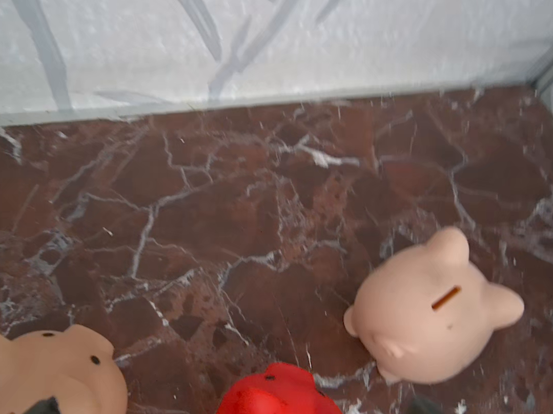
What's the distance to pixel [302, 246] from the camera position? No need to be exact. Answer: around 40 cm
What's the distance to pixel [499, 369] from the camera position? No need to be exact. Answer: around 38 cm
What's the distance to pixel [432, 326] from the camera position? No need to be exact. Answer: around 28 cm
